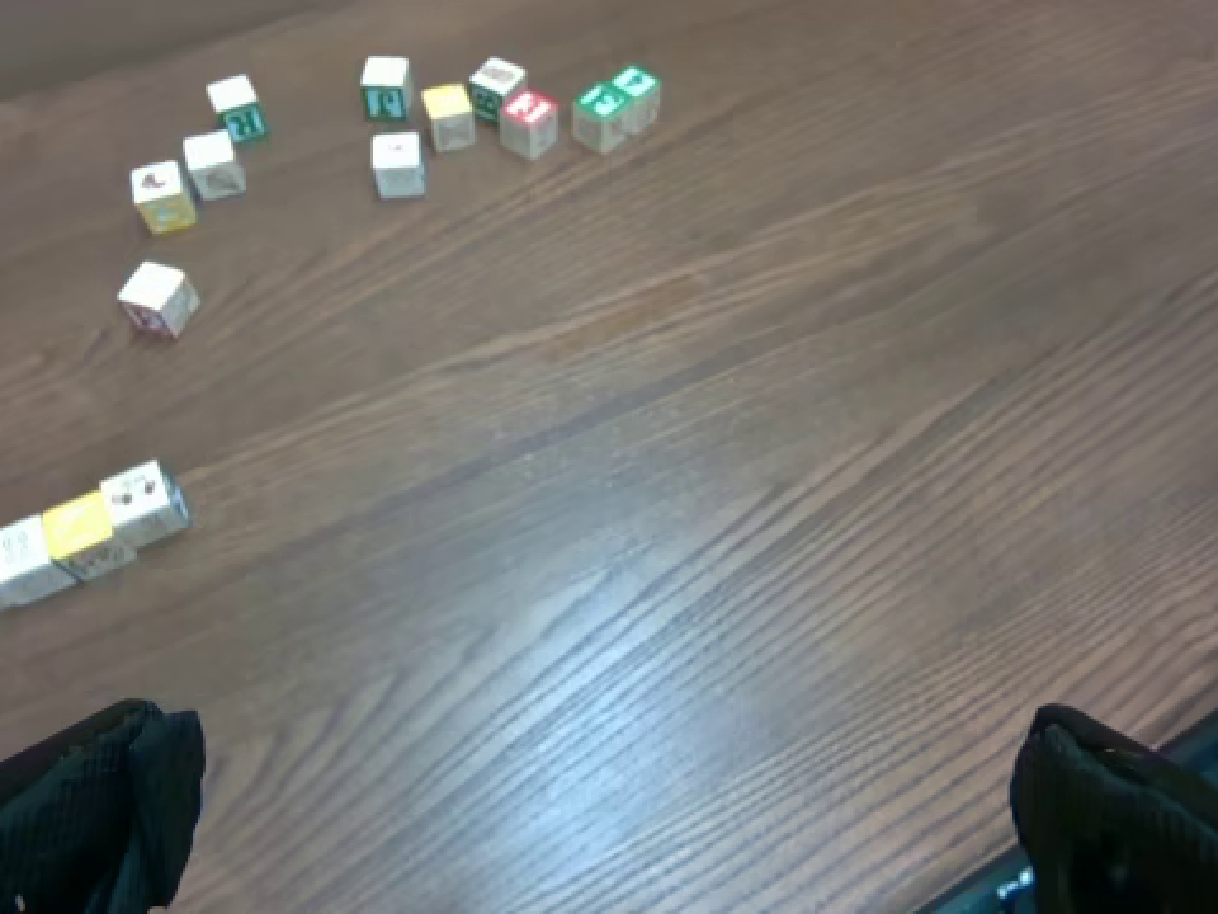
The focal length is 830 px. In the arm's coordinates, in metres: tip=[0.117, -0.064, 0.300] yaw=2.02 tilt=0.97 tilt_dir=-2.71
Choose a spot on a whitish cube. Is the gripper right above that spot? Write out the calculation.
Whitish cube: pixel (150, 516)
Spot straight below the gripper: (550, 875)
Error right in the picture ≈ -0.207 m
Error up in the picture ≈ 0.161 m
Picture right, in the arm's axes = (cos(yaw), sin(yaw)) = (cos(2.02), sin(2.02)) = (-0.434, 0.901)
Picture up, in the arm's axes = (-sin(yaw), cos(yaw)) = (-0.901, -0.434)
Move = error right × picture right + error up × picture up = -0.207 × (-0.434, 0.901) + 0.161 × (-0.901, -0.434) = (-0.055, -0.256) m
New position = tip + move = (0.117, -0.064) + (-0.055, -0.256) = (0.062, -0.320) m
Distance to move = √((-0.055)² + (-0.256)²) = 0.262 m
Lined up (within 0.02 m)? 0.262 ≥ 0.02, so no
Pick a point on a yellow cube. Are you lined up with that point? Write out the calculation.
Yellow cube: pixel (90, 554)
Spot straight below the gripper: (550, 875)
Error right in the picture ≈ -0.235 m
Error up in the picture ≈ 0.141 m
Picture right, in the arm's axes = (cos(yaw), sin(yaw)) = (cos(2.02), sin(2.02)) = (-0.434, 0.901)
Picture up, in the arm's axes = (-sin(yaw), cos(yaw)) = (-0.901, -0.434)
Move = error right × picture right + error up × picture up = -0.235 × (-0.434, 0.901) + 0.141 × (-0.901, -0.434) = (-0.025, -0.273) m
New position = tip + move = (0.117, -0.064) + (-0.025, -0.273) = (0.092, -0.337) m
Distance to move = √((-0.025)² + (-0.273)²) = 0.274 m
Lined up (within 0.02 m)? 0.274 ≥ 0.02, so no
